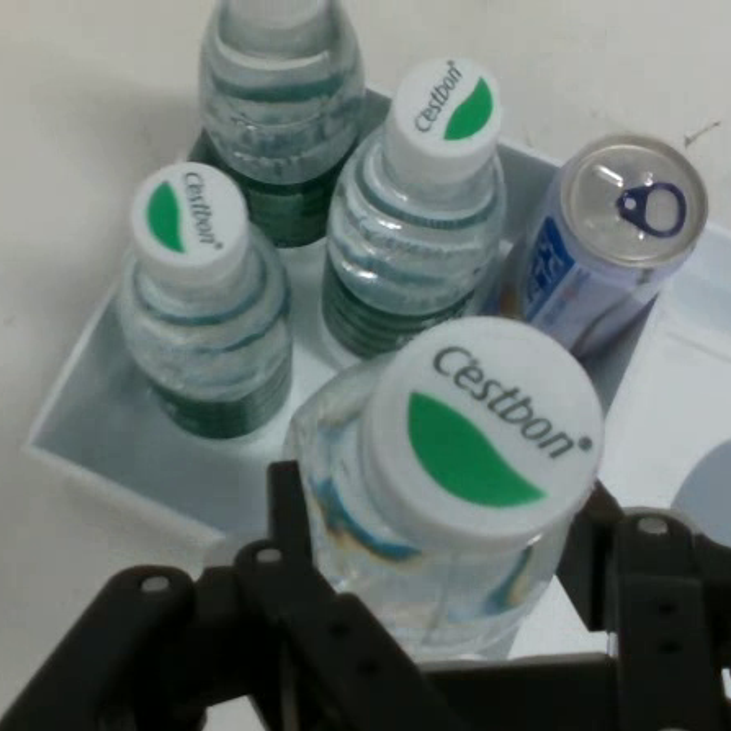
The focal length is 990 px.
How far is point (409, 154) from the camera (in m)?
0.275
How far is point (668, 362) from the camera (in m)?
0.372
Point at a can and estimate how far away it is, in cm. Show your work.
Position in the image: (618, 224)
Edge pixels: (544, 207), (666, 279)
Size in the image = √((666 - 544)² + (279 - 207)²) = 142 px
True size ≈ 4.7 cm
Depth = focal length · true size / size in the image = 990 · 4.7 / 142 = 32.8 cm
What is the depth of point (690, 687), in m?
0.102
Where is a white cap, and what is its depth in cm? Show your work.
Position in the image: (445, 115)
Edge pixels: (443, 59), (443, 182)
Size in the image = 182 - 59 = 123 px
True size ≈ 3.3 cm
Depth = focal length · true size / size in the image = 990 · 3.3 / 123 = 26.6 cm
